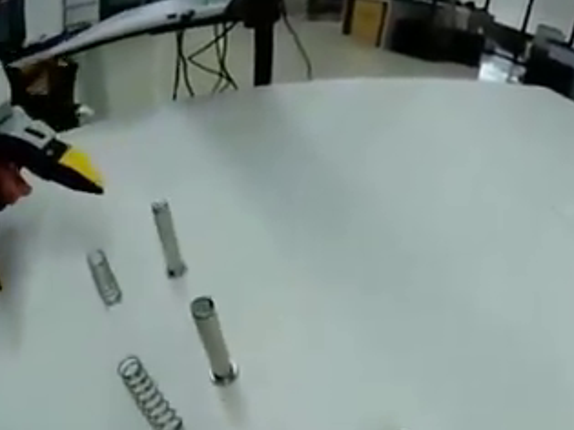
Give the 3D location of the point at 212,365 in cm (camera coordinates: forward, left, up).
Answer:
(19.0, 4.2, -7.6)

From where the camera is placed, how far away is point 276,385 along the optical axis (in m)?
0.194

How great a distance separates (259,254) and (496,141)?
0.404 metres

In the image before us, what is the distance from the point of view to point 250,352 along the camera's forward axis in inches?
8.38

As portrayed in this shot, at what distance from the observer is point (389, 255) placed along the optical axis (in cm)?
28.1

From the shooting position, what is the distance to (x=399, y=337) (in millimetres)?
217

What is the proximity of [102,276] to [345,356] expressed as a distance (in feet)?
0.589

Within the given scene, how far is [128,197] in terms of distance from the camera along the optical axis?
0.365 meters

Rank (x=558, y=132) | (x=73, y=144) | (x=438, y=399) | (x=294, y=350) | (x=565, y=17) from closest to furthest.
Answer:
(x=438, y=399)
(x=294, y=350)
(x=73, y=144)
(x=558, y=132)
(x=565, y=17)

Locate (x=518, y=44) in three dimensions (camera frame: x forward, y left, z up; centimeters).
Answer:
(389.5, -267.3, 231.1)

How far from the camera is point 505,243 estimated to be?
297 mm

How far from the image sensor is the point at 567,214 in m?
0.344

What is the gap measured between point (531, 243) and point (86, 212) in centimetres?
42.3

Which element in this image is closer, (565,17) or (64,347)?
(64,347)

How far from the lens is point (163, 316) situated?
23.9 cm

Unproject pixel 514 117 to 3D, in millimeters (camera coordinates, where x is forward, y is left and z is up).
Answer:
(602, -396, 197)

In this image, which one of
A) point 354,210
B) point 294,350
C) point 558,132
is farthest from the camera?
point 558,132

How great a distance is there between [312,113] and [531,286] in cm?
37.9

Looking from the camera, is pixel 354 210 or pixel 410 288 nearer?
pixel 410 288

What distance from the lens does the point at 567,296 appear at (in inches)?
9.48

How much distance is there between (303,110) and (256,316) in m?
0.382

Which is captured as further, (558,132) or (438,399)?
(558,132)

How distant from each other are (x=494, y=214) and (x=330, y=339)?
0.728 feet
